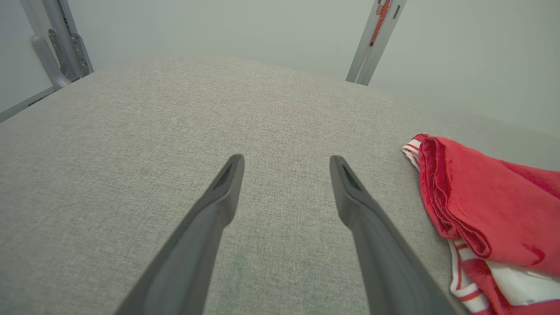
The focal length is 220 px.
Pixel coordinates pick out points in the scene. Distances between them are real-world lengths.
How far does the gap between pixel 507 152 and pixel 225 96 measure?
16.77 inches

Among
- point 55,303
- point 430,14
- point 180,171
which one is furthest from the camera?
point 430,14

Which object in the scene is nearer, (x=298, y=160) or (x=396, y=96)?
(x=298, y=160)

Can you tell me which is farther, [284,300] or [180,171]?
[180,171]

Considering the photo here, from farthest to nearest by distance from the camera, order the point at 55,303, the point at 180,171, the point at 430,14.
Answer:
the point at 430,14
the point at 180,171
the point at 55,303

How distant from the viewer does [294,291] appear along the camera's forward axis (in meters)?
0.142

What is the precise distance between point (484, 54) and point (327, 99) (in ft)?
2.151

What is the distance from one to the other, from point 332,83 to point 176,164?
1.012 ft

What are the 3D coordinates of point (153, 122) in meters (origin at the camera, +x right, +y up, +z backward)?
(-0.140, 0.029, -0.231)

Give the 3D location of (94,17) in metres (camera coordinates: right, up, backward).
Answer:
(-0.644, 0.454, -0.696)

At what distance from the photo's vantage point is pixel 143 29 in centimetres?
70.8

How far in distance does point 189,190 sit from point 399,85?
0.762 meters

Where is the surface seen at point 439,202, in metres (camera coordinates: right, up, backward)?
(0.142, -0.048, -0.187)

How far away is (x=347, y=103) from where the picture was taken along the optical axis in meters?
0.330

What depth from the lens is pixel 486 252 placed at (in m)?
0.143

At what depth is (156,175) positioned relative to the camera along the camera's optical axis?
184mm

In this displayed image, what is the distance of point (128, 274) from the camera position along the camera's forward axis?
0.133 meters

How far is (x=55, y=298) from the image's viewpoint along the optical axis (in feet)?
0.387

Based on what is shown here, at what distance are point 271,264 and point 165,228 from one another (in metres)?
0.083

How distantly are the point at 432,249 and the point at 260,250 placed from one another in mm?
145

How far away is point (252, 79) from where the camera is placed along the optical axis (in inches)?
13.59

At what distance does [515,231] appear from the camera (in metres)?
0.158

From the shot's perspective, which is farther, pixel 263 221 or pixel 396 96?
pixel 396 96
